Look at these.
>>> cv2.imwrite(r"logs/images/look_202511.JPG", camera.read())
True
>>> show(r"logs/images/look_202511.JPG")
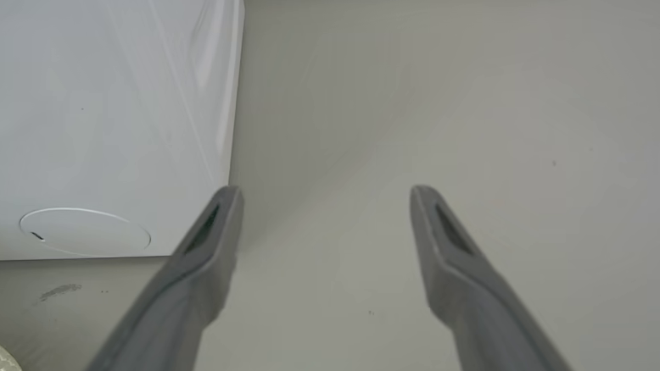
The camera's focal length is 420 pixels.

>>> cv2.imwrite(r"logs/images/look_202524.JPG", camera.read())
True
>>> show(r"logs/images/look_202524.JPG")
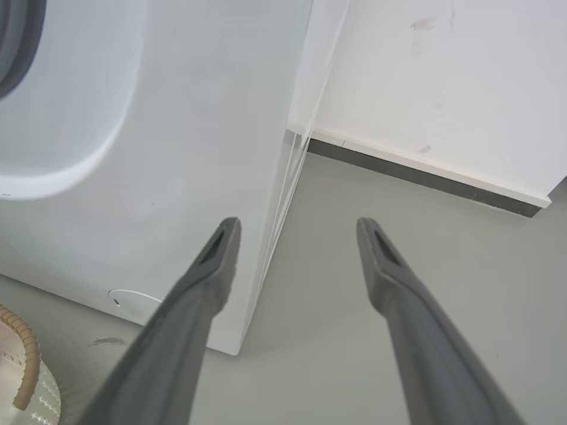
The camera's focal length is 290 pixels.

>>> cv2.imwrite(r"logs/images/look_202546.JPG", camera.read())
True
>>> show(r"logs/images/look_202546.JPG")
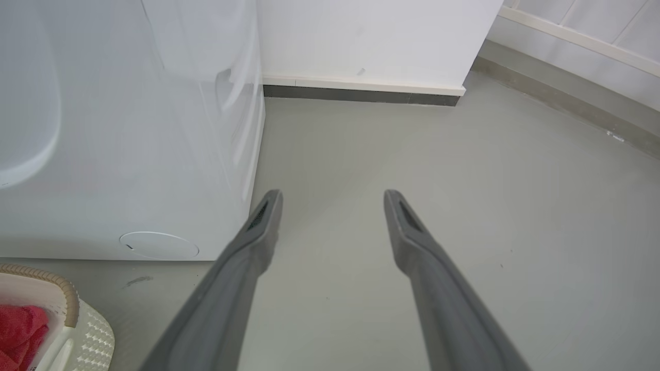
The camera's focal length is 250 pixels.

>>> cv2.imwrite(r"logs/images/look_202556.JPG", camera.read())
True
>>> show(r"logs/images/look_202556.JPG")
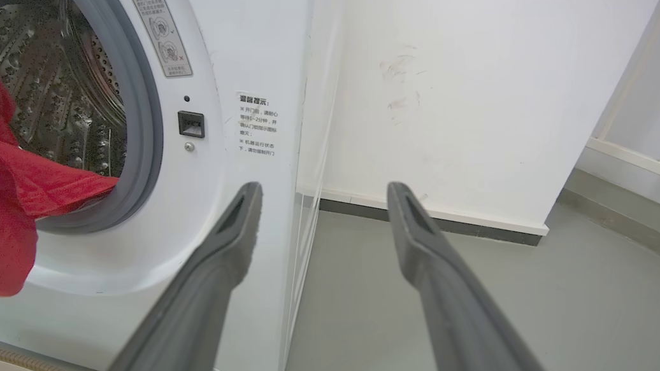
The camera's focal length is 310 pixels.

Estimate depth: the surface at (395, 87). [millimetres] approximately 810 millimetres
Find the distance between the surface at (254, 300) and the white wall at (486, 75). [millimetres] approximately 739 millimetres
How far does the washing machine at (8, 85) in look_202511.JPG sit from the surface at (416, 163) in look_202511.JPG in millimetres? approximately 450 millimetres
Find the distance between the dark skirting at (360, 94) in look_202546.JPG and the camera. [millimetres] approximately 871 millimetres
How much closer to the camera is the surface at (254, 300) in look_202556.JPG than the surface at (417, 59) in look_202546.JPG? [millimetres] 440 millimetres
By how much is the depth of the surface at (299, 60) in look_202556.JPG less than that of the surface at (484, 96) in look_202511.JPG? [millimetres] 416 millimetres
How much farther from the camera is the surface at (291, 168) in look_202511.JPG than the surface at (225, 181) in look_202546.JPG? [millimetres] 197 millimetres
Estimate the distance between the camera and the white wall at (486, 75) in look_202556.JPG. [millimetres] approximately 765 millimetres
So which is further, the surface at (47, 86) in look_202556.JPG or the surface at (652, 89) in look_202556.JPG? the surface at (652, 89) in look_202556.JPG
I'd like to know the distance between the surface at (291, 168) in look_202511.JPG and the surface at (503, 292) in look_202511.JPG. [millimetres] approximately 490 millimetres
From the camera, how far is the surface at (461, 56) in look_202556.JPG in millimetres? approximately 754 millimetres
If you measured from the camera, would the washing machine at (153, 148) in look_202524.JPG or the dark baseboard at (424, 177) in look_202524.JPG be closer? the washing machine
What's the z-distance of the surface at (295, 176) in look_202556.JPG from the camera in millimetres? approximately 269 millimetres
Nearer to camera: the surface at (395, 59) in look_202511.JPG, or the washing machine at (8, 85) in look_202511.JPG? the washing machine at (8, 85) in look_202511.JPG
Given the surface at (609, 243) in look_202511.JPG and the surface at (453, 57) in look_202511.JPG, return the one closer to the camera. the surface at (609, 243) in look_202511.JPG
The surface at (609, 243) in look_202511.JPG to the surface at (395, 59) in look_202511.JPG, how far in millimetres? approximately 401 millimetres
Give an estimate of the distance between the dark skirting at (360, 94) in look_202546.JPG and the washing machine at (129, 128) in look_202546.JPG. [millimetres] approximately 750 millimetres
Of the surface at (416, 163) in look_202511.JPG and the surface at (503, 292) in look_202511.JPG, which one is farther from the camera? the surface at (416, 163) in look_202511.JPG
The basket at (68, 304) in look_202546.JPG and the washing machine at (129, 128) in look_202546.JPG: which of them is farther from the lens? the basket
